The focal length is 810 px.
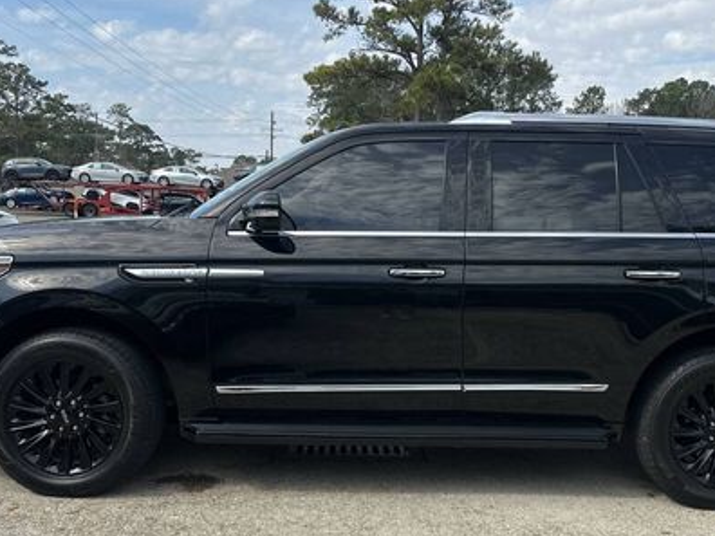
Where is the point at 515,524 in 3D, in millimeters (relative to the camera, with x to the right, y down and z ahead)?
(759, 1230, 3822)

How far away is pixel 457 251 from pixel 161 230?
4.87ft

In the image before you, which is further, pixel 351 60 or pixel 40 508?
pixel 351 60

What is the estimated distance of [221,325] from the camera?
4.03m

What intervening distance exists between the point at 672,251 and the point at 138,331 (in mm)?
2674

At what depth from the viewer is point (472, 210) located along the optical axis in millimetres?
4048

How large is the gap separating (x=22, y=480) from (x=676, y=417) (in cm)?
330

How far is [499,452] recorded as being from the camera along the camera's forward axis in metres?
4.88

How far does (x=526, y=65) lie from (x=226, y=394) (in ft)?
112

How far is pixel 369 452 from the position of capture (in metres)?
4.18

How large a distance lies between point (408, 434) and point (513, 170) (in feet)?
4.72

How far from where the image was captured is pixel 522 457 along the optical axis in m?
4.81

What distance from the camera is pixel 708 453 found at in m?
3.98

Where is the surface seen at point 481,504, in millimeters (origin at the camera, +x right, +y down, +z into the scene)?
(629, 1201, 4060)

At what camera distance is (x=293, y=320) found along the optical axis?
4.00 m

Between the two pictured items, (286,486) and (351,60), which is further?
(351,60)

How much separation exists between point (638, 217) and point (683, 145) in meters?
0.49

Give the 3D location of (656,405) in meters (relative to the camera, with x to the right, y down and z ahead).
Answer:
(1.51, 0.69, 3.97)

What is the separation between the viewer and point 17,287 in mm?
4065

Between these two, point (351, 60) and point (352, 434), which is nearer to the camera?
point (352, 434)

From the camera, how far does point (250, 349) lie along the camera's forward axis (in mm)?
4032
